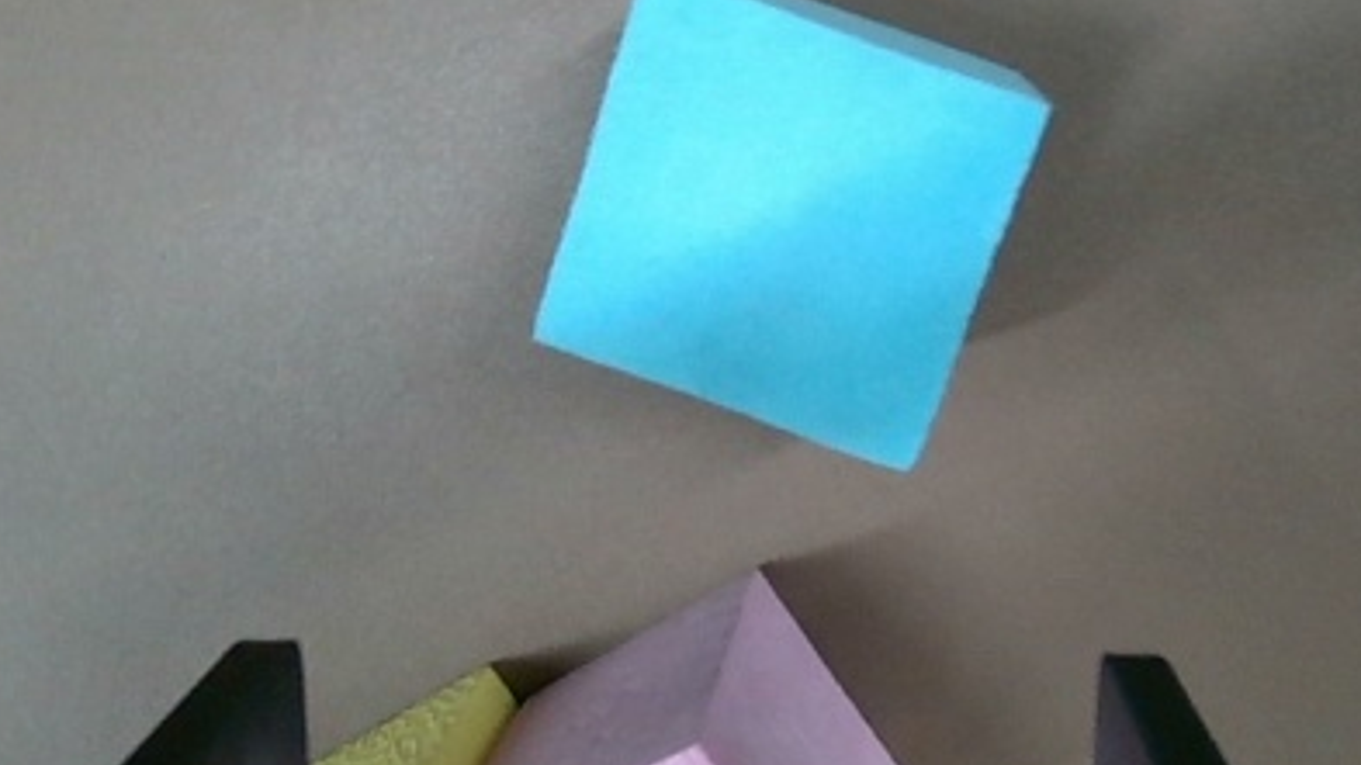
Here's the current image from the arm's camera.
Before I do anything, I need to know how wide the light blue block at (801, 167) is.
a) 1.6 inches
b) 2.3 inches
b
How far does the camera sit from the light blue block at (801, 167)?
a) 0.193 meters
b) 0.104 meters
a
